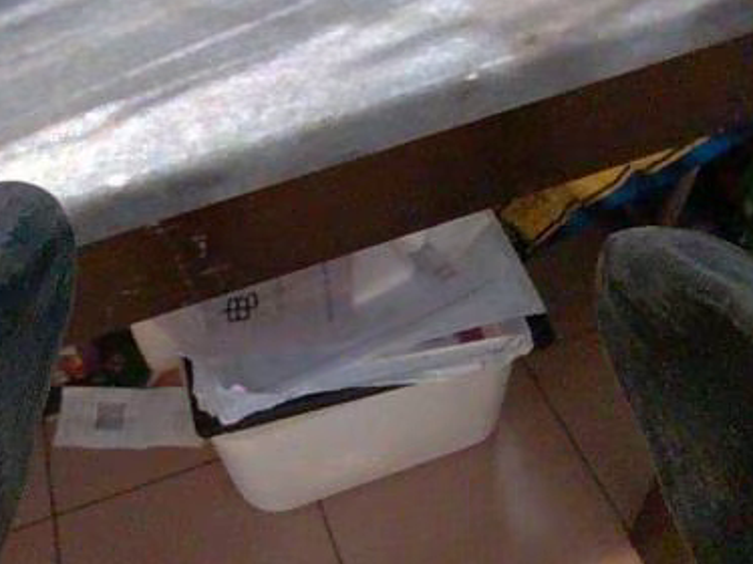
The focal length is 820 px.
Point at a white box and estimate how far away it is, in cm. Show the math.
Location: (286, 464)
Edge pixels: (232, 477), (500, 407)
Apparent size = √((500 − 232)² + (477 − 407)²) = 277 px
Actual size ≈ 27.2 cm
Distance from the camera = focal length × actual size ÷ apparent size = 820 × 27.2 ÷ 277 = 80.5 cm
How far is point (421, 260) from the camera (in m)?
0.738
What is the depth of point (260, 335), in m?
0.704
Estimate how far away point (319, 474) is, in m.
0.819
